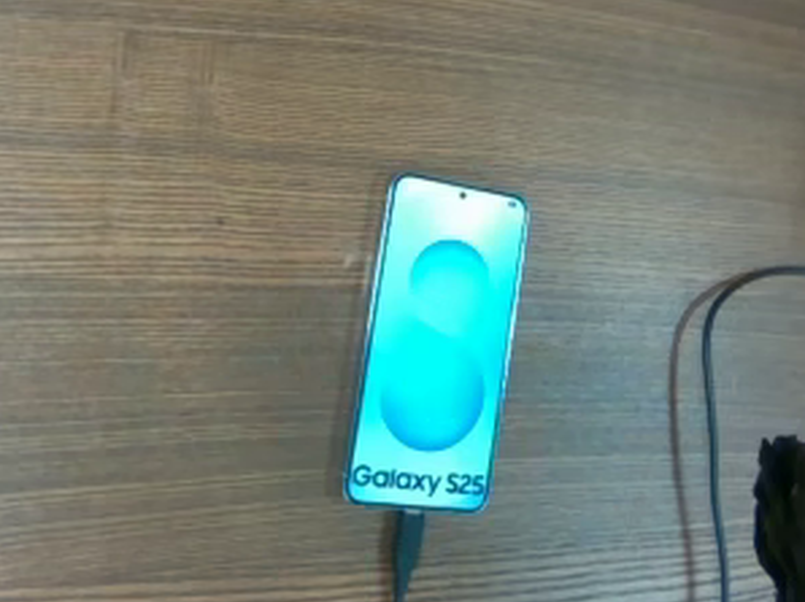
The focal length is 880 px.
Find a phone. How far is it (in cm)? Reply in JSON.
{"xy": [447, 292], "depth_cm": 39.8}
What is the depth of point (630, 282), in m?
0.44
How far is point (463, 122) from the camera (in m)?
0.41
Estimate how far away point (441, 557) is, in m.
0.40
